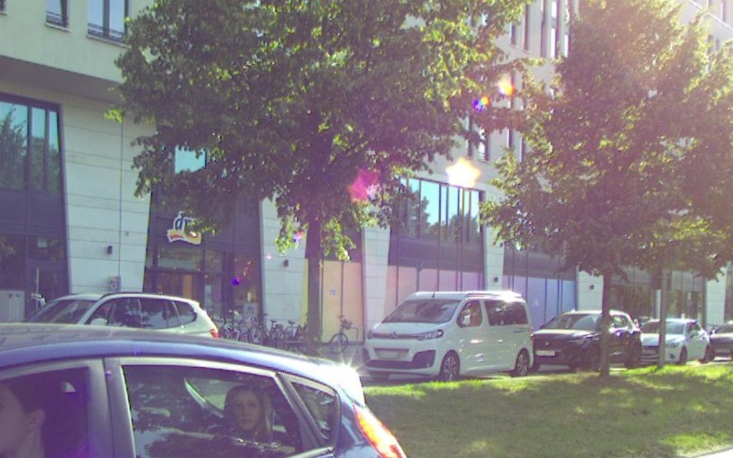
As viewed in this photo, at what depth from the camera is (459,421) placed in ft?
39.9

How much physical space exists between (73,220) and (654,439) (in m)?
17.7

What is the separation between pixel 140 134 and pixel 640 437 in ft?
24.1

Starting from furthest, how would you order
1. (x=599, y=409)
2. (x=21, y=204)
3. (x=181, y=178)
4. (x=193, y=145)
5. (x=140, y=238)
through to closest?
(x=140, y=238)
(x=21, y=204)
(x=599, y=409)
(x=193, y=145)
(x=181, y=178)

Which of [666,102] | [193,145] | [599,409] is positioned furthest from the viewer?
[666,102]

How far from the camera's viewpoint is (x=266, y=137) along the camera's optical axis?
40.2ft

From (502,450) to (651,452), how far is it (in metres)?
2.14

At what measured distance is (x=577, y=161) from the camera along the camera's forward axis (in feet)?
68.2

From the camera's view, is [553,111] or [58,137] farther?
[58,137]

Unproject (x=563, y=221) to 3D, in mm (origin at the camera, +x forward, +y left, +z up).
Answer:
(19774, -3932, 94)

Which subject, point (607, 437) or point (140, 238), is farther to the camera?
point (140, 238)

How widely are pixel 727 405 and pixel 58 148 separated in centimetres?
1746

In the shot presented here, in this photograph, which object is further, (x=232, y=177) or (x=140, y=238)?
(x=140, y=238)

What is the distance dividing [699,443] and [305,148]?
20.3 ft

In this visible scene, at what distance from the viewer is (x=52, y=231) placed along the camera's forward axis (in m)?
24.1

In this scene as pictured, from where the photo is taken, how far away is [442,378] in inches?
703

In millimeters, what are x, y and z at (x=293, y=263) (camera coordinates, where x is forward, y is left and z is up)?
(32350, 2638, -1185)

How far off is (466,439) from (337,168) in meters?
3.58

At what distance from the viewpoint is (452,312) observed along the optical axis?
19.3 metres

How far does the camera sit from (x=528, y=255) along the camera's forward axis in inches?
1842

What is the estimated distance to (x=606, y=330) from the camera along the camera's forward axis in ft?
68.5

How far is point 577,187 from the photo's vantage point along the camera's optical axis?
65.0 ft

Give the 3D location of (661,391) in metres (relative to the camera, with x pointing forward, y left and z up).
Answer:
(18.59, -5.56, -3.08)
